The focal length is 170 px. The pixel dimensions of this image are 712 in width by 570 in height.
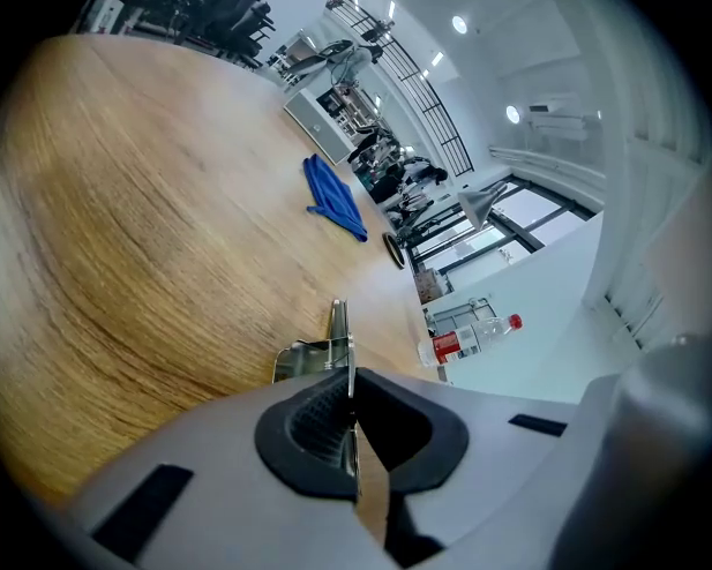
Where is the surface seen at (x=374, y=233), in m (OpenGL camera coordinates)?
(0.053, 0.149, -0.489)

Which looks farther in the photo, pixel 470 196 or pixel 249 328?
pixel 470 196

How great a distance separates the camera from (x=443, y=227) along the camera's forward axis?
4.326 metres

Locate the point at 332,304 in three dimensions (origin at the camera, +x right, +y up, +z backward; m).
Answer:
(-0.024, -0.020, -0.181)

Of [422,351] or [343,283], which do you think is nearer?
[343,283]

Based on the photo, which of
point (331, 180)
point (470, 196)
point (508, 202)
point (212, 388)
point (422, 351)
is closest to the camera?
point (212, 388)

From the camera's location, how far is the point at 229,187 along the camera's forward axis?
119 millimetres

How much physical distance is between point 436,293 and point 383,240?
2797 mm

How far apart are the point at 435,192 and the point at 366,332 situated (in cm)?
614.5

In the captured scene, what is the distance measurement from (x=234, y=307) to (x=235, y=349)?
25 millimetres

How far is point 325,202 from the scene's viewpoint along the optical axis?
25.6 centimetres

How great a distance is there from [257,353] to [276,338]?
0.018m

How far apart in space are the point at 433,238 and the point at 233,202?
16.144ft

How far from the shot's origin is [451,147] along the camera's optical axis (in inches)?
163.35

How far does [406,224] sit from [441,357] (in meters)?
4.992

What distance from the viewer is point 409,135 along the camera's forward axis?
4229 mm

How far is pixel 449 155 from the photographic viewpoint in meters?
4.319

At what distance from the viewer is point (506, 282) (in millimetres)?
2258

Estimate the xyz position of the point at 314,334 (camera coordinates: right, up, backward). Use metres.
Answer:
(-0.035, -0.041, -0.141)

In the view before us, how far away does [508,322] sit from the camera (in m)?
0.294

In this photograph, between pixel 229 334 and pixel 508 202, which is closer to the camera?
pixel 229 334

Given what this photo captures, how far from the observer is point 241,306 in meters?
0.098

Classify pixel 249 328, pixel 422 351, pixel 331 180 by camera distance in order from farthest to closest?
1. pixel 422 351
2. pixel 331 180
3. pixel 249 328
